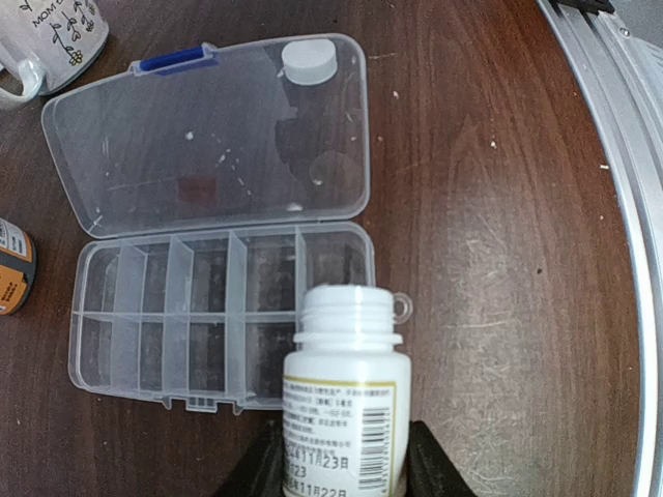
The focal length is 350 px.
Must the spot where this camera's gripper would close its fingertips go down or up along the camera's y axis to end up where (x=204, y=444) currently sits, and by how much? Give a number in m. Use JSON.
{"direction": "down", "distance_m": 0.022}

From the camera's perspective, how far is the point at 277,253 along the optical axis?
139 millimetres

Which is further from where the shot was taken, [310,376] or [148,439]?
[148,439]

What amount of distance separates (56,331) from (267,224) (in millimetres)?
127

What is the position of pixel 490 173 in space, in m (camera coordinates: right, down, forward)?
(0.069, -0.039, 0.147)

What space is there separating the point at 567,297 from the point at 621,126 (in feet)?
0.405

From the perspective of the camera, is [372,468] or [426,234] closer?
[372,468]

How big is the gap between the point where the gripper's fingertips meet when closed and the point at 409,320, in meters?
0.054

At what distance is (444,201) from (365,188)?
35 millimetres

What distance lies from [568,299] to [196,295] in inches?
6.21

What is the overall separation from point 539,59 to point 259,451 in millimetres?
245

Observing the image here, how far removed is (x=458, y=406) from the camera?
11.9cm

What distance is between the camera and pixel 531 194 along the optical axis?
5.66 inches

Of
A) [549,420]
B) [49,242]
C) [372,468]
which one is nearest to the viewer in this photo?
[372,468]

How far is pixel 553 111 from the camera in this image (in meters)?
0.158

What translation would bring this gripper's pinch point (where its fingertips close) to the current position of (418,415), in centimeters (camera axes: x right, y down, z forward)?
(2.8, 0.6, 2.6)

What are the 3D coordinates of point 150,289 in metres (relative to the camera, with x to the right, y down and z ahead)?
(-0.083, 0.013, 0.136)

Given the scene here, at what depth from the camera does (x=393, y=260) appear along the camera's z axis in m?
0.138

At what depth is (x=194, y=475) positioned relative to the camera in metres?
0.115

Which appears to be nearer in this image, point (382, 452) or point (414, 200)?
point (382, 452)

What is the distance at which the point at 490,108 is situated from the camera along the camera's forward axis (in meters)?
0.159

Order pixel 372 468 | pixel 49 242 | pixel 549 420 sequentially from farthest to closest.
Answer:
pixel 49 242 > pixel 549 420 > pixel 372 468

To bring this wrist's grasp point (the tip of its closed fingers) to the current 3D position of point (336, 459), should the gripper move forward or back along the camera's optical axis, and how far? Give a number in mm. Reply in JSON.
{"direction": "back", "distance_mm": 25}

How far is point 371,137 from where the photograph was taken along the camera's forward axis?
6.11 inches

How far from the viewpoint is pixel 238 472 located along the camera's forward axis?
0.215 feet

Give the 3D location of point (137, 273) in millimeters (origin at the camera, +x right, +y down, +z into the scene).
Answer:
(-91, 7, 138)

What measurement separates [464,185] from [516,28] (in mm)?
144
